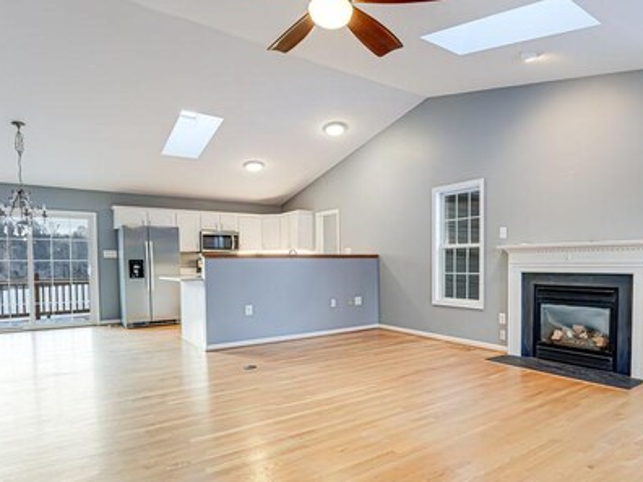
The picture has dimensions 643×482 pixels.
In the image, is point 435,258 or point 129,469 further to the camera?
point 435,258

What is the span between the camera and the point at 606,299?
402 centimetres

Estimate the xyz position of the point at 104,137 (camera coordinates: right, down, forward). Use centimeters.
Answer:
(-271, -129, 642)

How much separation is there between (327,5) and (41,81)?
3640 mm

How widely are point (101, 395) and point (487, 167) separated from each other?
457cm

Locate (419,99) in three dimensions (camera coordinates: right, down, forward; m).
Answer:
(1.37, -1.90, 6.27)

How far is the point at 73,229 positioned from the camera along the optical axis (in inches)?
325

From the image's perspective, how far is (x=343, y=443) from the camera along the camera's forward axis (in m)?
2.66

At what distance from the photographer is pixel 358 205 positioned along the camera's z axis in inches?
294

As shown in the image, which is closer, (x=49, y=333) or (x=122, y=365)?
(x=122, y=365)

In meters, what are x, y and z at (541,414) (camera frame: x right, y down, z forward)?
(1.55, 1.22, 2.95)

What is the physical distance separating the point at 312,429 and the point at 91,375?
268cm

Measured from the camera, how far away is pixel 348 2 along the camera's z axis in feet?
9.12

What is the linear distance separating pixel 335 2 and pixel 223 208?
22.4 feet

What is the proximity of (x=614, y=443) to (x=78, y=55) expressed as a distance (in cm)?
546

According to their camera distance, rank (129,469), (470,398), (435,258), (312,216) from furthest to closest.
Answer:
(312,216)
(435,258)
(470,398)
(129,469)

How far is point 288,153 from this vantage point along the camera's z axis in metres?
7.47

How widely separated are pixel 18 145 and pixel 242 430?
5.08 metres

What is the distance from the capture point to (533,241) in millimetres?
4756

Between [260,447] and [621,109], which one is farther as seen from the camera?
[621,109]

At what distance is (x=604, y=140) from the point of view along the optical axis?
13.7 ft

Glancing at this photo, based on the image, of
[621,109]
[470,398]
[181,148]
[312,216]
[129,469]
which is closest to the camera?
[129,469]

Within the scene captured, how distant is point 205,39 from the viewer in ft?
15.6
